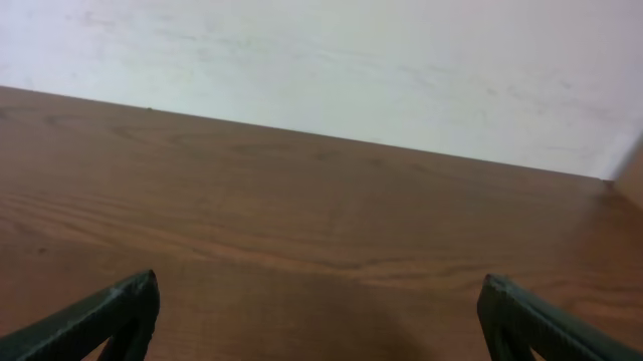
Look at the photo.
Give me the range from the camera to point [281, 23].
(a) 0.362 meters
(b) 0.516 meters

(b)

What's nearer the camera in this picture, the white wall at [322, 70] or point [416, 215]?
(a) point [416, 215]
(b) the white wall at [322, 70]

(a)

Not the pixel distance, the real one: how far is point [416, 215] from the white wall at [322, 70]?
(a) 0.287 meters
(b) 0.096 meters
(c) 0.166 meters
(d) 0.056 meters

(a)

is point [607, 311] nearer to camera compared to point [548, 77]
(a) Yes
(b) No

(a)

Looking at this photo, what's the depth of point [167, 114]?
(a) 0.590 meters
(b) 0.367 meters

(a)

